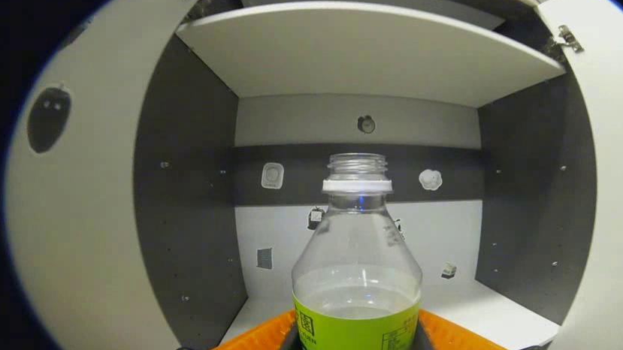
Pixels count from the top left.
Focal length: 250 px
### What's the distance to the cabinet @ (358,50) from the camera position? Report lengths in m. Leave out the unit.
0.263

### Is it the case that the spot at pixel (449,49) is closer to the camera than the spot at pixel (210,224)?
Yes.

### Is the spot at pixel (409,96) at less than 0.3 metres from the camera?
No.

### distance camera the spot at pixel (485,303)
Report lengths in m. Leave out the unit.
0.271

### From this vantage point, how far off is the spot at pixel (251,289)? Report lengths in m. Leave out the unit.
0.382

